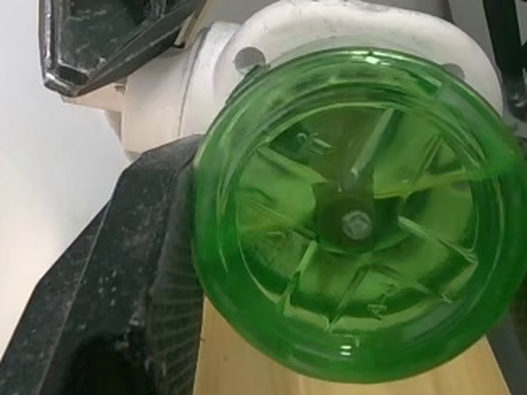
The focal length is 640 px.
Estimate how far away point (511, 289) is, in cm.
8.0
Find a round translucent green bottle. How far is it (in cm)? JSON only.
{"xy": [366, 210], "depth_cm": 8.5}
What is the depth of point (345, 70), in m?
0.08
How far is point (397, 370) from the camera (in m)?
0.08
